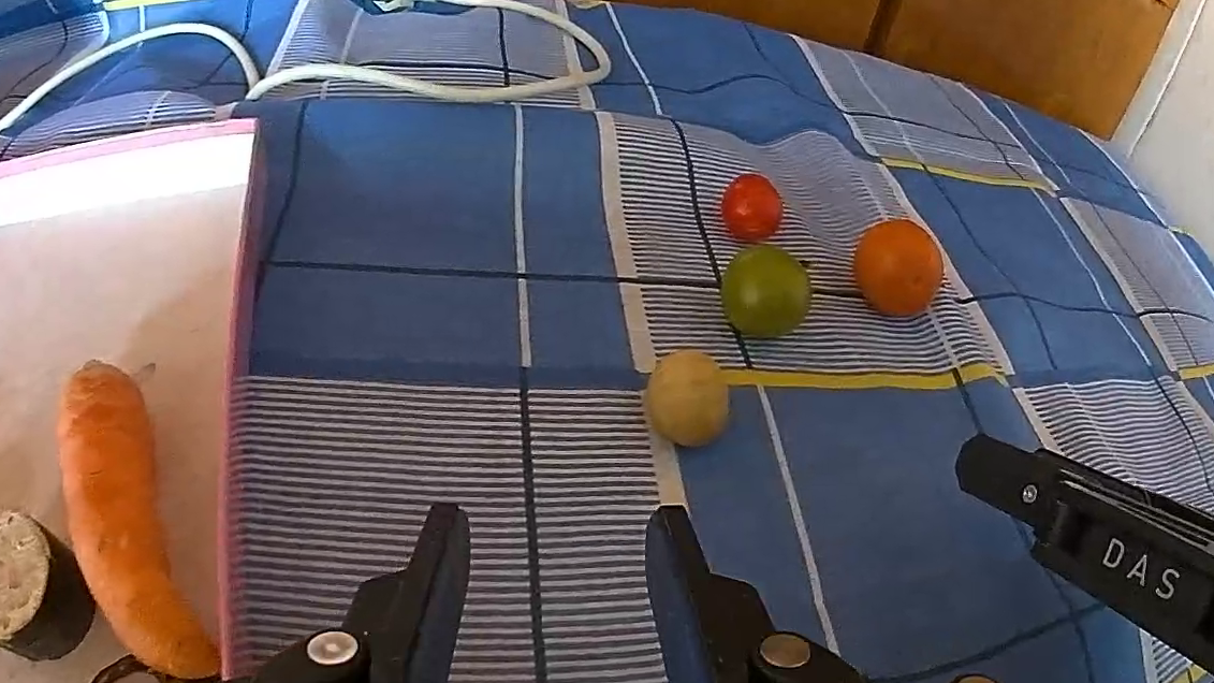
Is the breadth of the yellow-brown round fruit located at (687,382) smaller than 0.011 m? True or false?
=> false
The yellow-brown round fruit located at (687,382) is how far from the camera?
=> 191 mm
